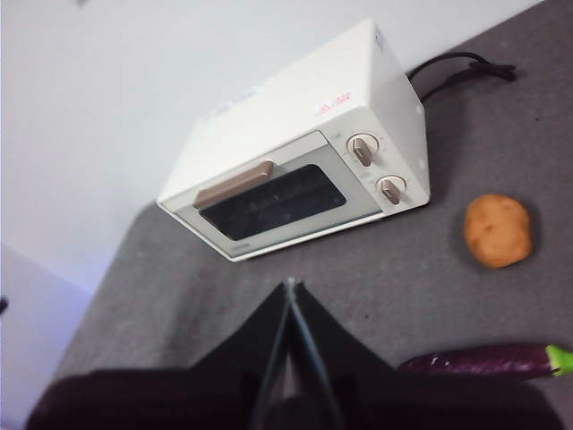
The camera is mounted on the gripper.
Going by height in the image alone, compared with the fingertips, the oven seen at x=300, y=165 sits higher.
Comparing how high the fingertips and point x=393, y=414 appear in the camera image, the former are higher.
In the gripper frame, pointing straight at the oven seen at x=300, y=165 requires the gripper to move down.
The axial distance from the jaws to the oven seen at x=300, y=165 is 38.7 centimeters.
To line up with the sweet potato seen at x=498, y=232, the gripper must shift right.
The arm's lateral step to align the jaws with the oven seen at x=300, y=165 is 1.0 centimeters to the right.
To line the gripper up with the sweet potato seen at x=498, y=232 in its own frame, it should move 21.3 centimeters to the right and 9.8 centimeters down.
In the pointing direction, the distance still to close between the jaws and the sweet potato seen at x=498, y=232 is 26.9 centimeters.
